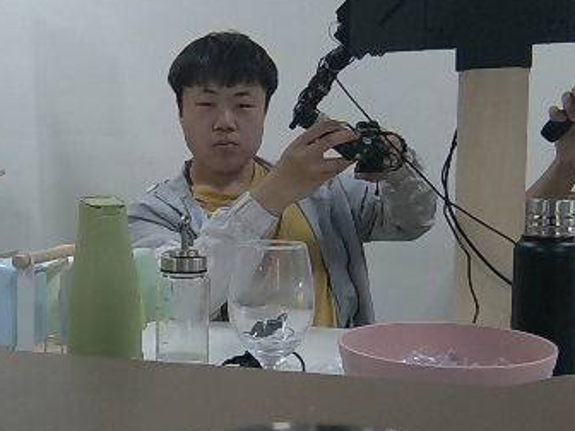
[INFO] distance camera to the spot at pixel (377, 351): 82 centimetres
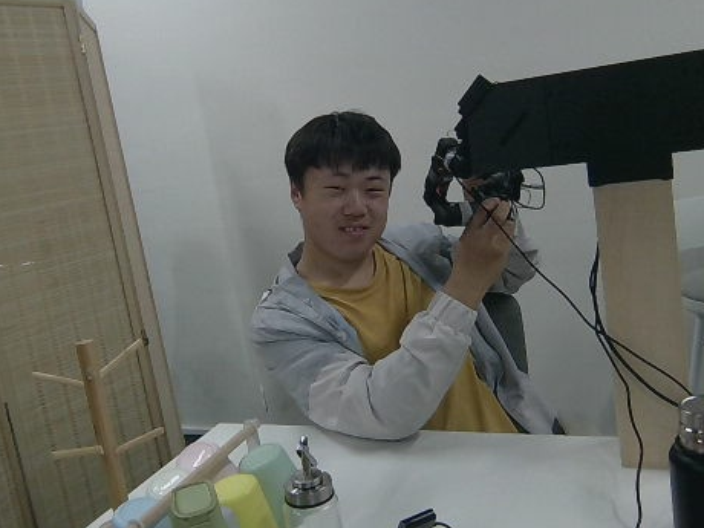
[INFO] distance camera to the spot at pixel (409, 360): 113 centimetres
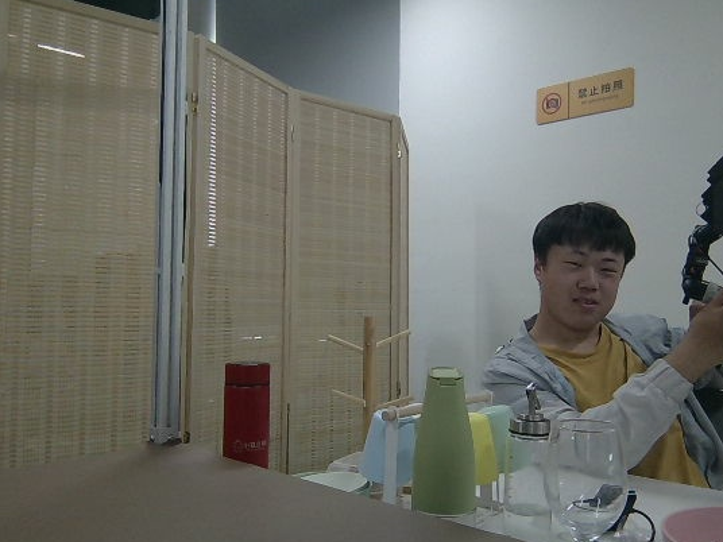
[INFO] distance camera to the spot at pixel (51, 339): 132 centimetres
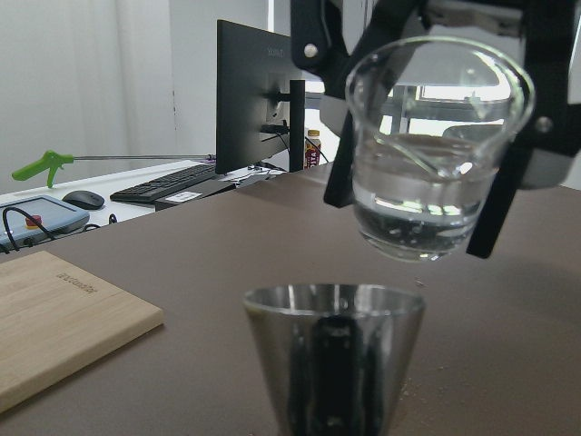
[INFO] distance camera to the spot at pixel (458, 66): 12 centimetres
